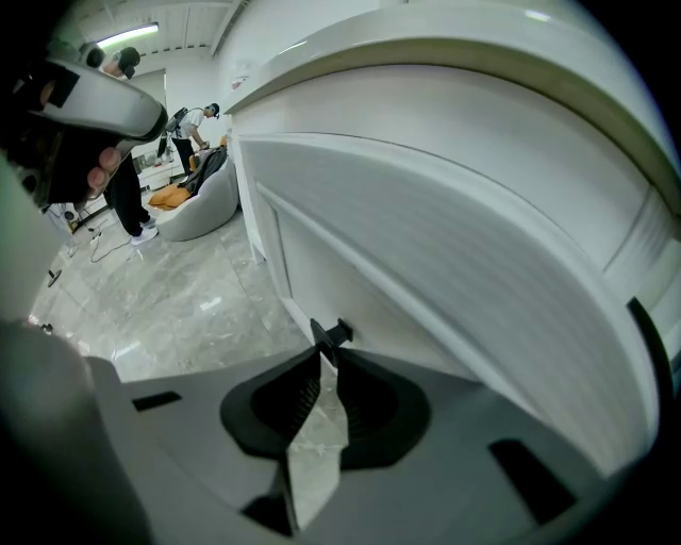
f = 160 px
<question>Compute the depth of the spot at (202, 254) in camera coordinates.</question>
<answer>38.7 inches</answer>
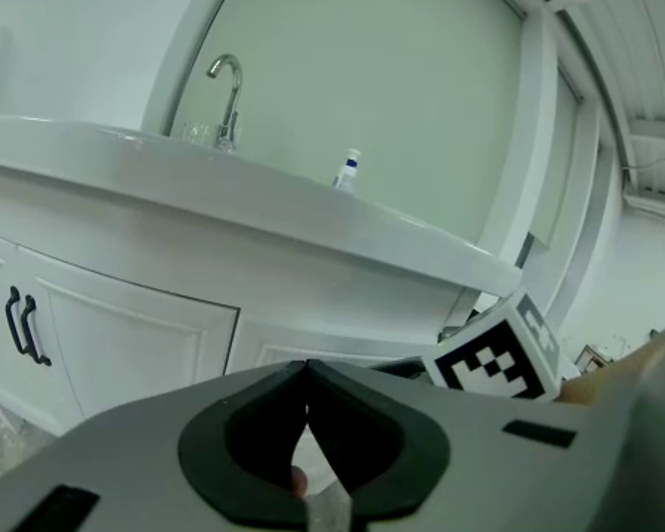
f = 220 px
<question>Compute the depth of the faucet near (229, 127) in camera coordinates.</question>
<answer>17.0 inches</answer>
